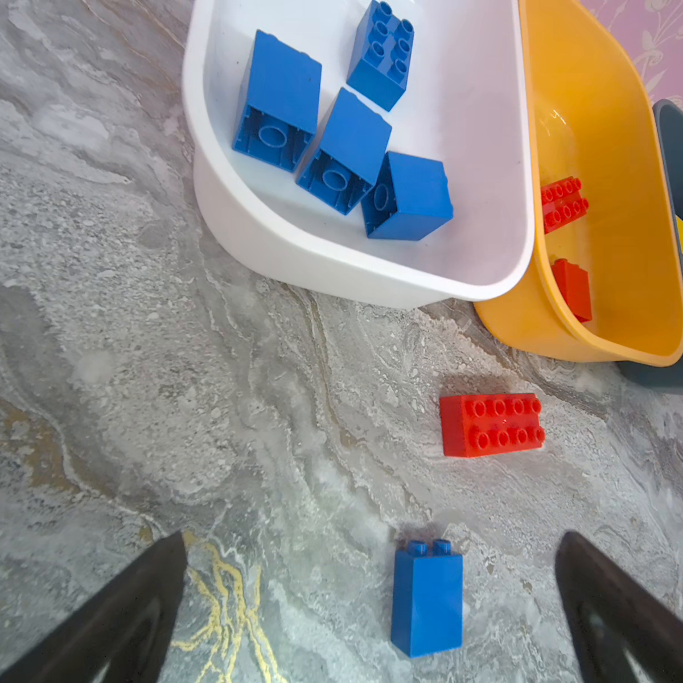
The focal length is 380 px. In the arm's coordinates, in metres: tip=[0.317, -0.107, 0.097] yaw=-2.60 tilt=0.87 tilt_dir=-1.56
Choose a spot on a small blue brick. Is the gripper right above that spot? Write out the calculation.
Small blue brick: pixel (381, 48)
Where the gripper would land: (262, 506)
Error right in the image ≈ 0.045 m
Error up in the image ≈ 0.232 m
Image right, in the arm's axes = (cos(yaw), sin(yaw)) = (cos(-2.60), sin(-2.60)) = (-0.857, -0.516)
Image up, in the arm's axes = (-sin(yaw), cos(yaw)) = (0.516, -0.857)
Move = error right · image right + error up · image up = 0.045 · (-0.857, -0.516) + 0.232 · (0.516, -0.857) = (0.081, -0.222) m
Goal = tip + move = (0.317, -0.107) + (0.081, -0.222) = (0.398, -0.329) m
Length of the move = √(0.081² + (-0.222)²) = 0.236 m
Lined up (within 0.02 m)? 0.236 ≥ 0.02, so no
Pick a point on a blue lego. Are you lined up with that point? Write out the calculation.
Blue lego: pixel (426, 620)
Where the gripper would land: (262, 506)
Error right in the image ≈ 0.076 m
Error up in the image ≈ -0.050 m
Image right, in the arm's axes = (cos(yaw), sin(yaw)) = (cos(-2.60), sin(-2.60)) = (-0.857, -0.516)
Image up, in the arm's axes = (-sin(yaw), cos(yaw)) = (0.516, -0.857)
Move = error right · image right + error up · image up = 0.076 · (-0.857, -0.516) + (-0.050) · (0.516, -0.857) = (-0.091, 0.004) m
Goal = tip + move = (0.317, -0.107) + (-0.091, 0.004) = (0.226, -0.103) m
Length of the move = √((-0.091)² + 0.004²) = 0.091 m
Lined up (within 0.02 m)? 0.091 ≥ 0.02, so no
